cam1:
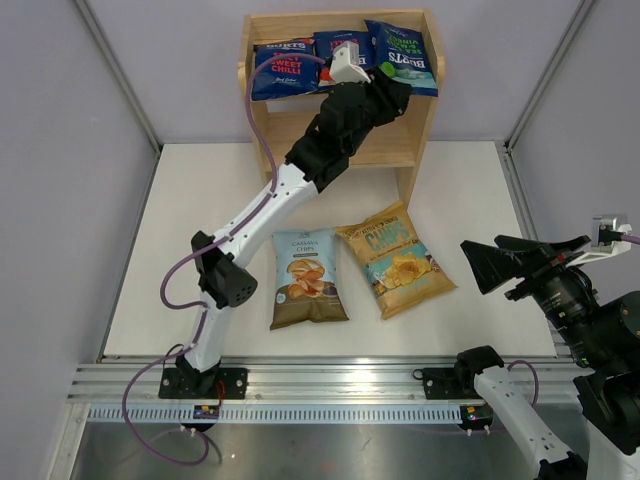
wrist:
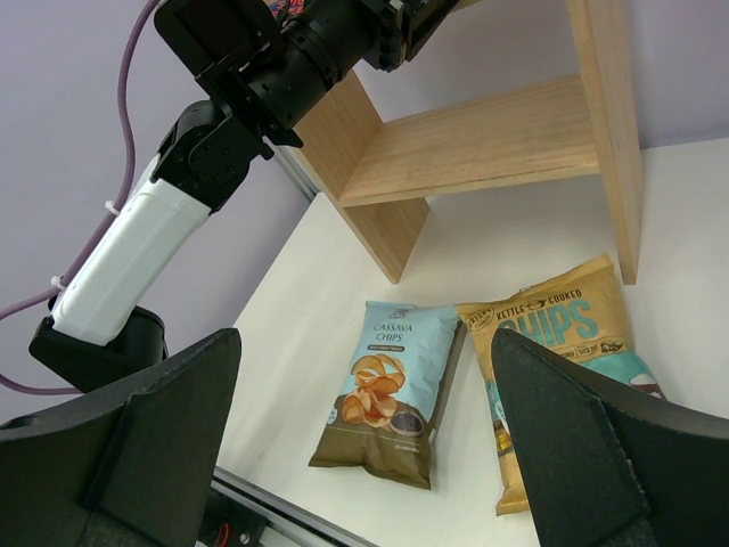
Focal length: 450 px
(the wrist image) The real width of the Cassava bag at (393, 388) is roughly 15 cm.
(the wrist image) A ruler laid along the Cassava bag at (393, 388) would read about 24 cm.
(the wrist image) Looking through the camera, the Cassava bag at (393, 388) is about 59 cm away.
